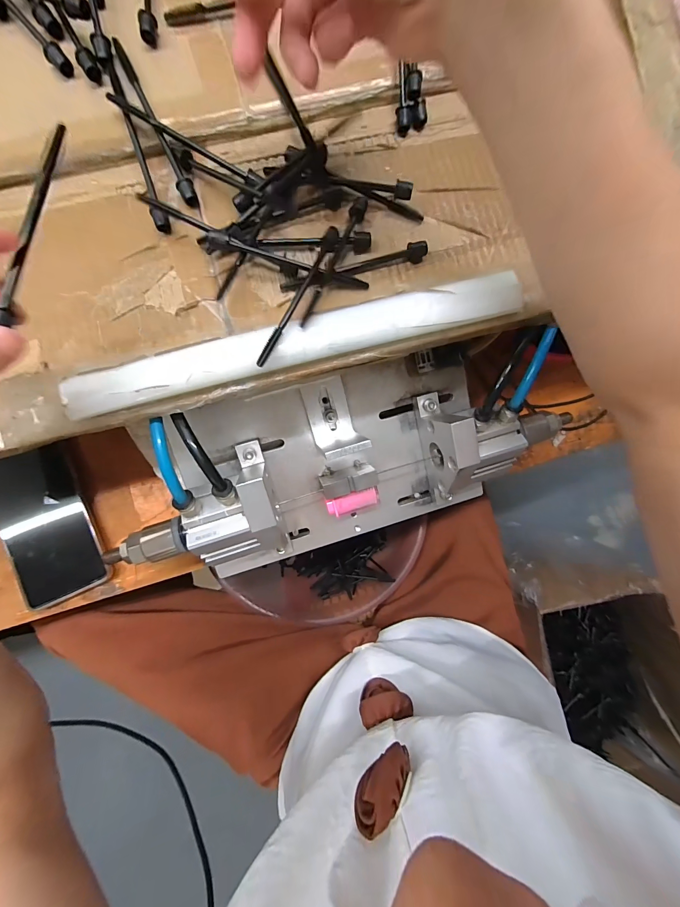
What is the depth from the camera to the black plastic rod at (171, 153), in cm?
21.5
